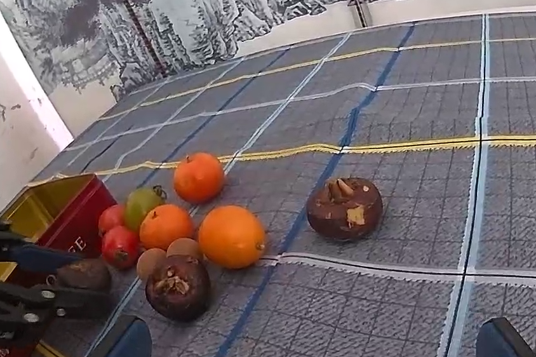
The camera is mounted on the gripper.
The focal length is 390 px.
Q: To drag a cursor across this photo from the green fruit at (143,200) to the orange at (231,234), which way would you move the mouse, right or left?
A: Right
Q: Would a gripper entering from the right border of the photo reach the green fruit at (143,200) sooner than one entering from the left border?
A: No
